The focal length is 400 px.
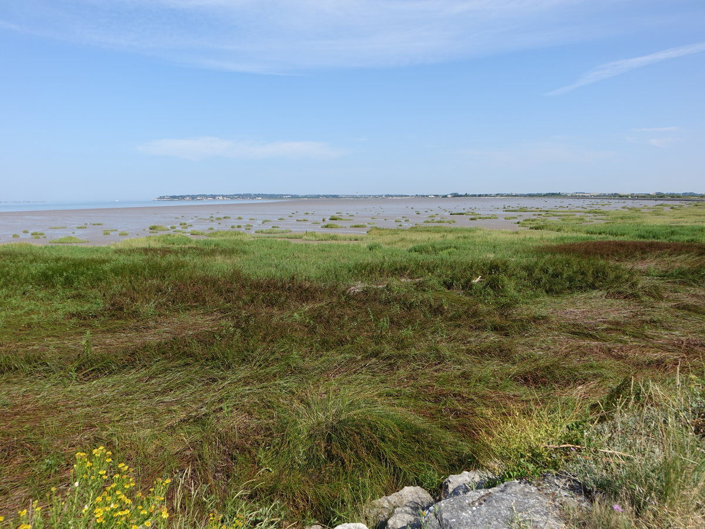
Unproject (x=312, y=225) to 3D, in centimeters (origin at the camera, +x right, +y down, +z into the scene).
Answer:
(-443, -437, 4500)

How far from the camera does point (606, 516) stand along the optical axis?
2.47m

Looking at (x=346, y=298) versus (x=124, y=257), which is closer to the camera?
(x=346, y=298)

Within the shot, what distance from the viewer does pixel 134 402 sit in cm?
533

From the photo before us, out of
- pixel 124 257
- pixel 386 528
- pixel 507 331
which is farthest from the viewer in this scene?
pixel 124 257

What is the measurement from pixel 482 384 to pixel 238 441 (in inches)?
132

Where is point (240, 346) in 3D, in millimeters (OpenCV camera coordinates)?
(-1908, 1397, 6863)

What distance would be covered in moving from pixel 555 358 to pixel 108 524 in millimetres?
6215

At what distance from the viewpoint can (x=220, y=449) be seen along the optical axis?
4320 mm

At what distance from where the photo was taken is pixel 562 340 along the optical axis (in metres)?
7.45

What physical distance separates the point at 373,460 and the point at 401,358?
8.92 feet

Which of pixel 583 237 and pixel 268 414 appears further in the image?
pixel 583 237

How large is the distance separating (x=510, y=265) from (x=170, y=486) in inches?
444

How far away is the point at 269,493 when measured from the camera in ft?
12.4

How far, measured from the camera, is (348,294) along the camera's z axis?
34.2ft

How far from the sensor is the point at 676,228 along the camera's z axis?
1086 inches

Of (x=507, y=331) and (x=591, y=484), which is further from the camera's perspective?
(x=507, y=331)

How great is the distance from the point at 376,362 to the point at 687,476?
440 centimetres

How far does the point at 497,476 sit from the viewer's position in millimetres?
3447

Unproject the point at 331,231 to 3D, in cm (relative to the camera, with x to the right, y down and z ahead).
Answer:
(-190, -295, 3575)

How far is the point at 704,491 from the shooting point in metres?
2.53

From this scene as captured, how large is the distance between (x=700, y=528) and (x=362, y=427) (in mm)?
2871

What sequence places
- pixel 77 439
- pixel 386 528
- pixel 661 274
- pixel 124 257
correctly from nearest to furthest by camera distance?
pixel 386 528 → pixel 77 439 → pixel 661 274 → pixel 124 257
